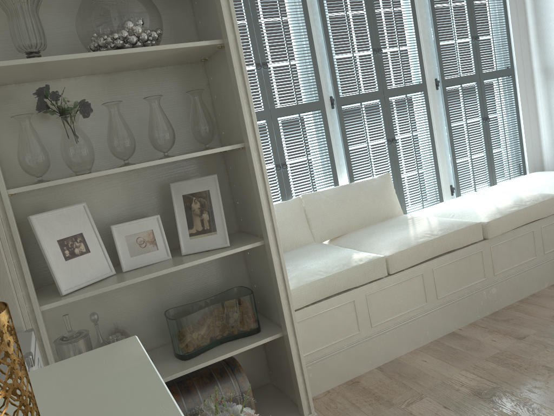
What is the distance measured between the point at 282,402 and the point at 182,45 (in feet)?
5.26

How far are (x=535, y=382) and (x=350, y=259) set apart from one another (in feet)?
3.52

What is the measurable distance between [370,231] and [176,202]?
164 centimetres

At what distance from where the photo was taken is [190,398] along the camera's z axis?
6.21 feet

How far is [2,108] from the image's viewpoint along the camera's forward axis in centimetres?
185

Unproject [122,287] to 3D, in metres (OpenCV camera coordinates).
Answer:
(-0.67, 0.34, 2.07)

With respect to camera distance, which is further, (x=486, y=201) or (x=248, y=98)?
(x=486, y=201)

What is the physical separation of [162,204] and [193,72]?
2.00 ft

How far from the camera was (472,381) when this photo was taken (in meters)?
2.42

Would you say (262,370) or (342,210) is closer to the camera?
(262,370)

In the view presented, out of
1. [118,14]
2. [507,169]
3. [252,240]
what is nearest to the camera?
[118,14]

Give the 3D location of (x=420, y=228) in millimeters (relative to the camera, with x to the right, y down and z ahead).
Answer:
(916, 129, 3060)

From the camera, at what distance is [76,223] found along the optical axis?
1840 mm

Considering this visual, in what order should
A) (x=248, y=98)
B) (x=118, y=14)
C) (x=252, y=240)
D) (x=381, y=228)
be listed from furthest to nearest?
1. (x=381, y=228)
2. (x=252, y=240)
3. (x=248, y=98)
4. (x=118, y=14)

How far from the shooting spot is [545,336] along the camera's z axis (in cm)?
272

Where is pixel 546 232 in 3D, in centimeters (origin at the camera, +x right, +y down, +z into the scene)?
(188, 17, 335)

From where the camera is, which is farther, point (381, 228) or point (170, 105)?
point (381, 228)

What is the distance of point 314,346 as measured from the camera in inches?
101

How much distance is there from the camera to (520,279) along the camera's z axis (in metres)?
3.25

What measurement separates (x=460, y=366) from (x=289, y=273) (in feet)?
3.43

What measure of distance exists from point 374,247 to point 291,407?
1131 mm

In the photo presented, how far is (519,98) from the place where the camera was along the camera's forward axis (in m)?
4.28

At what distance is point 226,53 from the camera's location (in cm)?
187
